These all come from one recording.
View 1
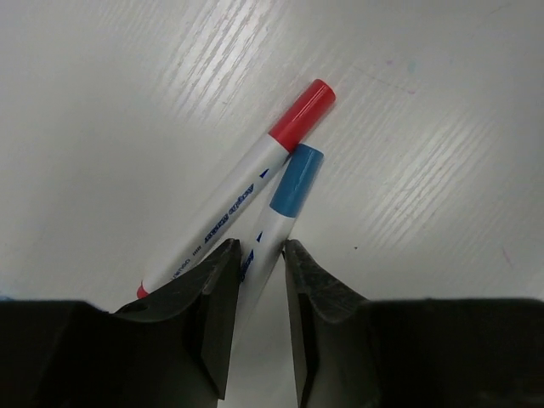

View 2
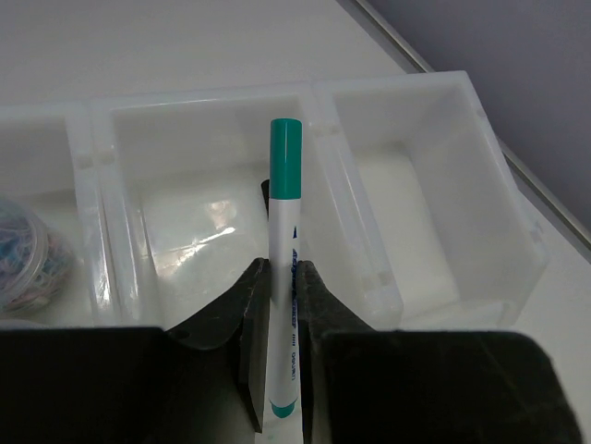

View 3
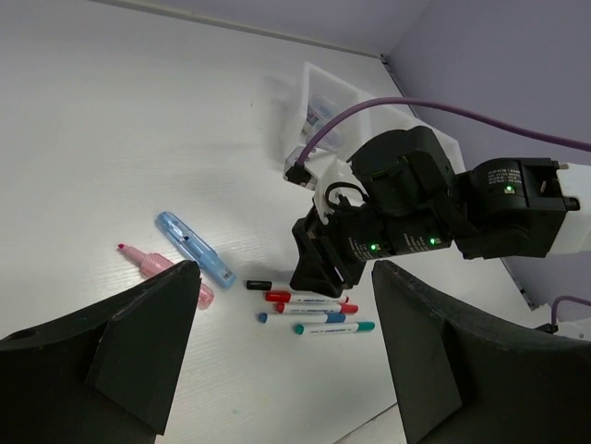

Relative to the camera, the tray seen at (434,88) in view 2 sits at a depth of 9 inches.
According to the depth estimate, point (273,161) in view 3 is 22 inches from the camera.
